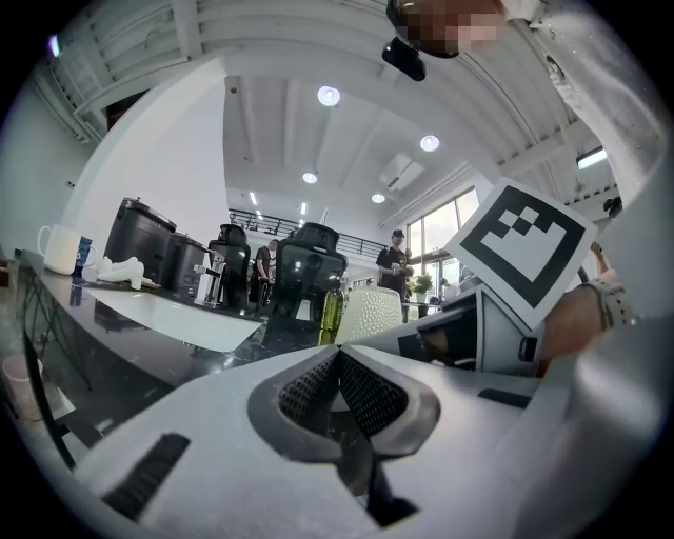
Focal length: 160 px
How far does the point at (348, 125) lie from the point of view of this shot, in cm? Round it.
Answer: 339cm.
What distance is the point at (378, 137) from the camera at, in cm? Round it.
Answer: 355cm.
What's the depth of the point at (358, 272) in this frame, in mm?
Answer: 6328mm.
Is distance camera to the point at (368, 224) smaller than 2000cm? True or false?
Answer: True.
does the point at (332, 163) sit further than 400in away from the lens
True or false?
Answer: False.
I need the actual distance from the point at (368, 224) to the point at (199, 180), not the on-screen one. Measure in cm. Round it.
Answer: 566cm.
